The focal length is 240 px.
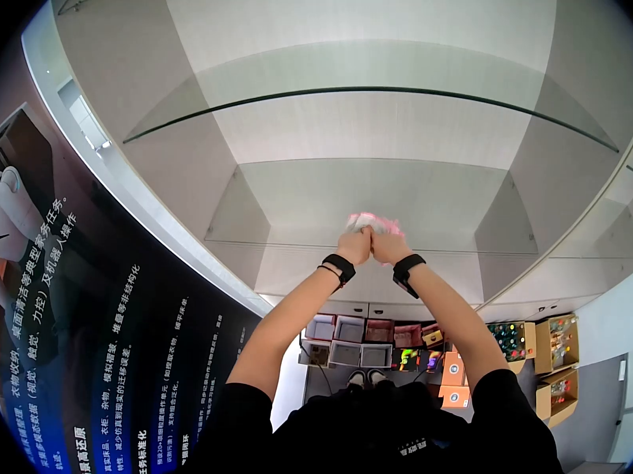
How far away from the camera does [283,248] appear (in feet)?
3.678

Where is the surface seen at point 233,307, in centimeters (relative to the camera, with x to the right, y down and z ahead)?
(-33.8, 28.2, 91.3)

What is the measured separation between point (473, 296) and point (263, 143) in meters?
0.987

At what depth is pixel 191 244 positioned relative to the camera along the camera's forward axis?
0.624 m

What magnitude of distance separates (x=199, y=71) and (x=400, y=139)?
62.1 cm

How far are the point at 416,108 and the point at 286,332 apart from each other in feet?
2.020

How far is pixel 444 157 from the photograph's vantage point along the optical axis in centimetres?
69.1

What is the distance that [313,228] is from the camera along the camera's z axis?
1.063 meters

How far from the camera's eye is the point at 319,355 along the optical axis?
4.314 ft

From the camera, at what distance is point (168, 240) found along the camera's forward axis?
21.28 inches

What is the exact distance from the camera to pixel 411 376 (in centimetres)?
108.8

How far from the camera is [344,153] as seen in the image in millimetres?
738

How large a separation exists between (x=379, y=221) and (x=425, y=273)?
0.760 ft

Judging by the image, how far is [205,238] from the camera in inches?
27.04

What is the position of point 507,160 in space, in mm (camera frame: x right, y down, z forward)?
(645, -268, 613)

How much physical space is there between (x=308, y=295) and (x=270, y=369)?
0.135 meters

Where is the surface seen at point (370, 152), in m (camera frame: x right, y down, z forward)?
(0.167, -0.267, 0.724)
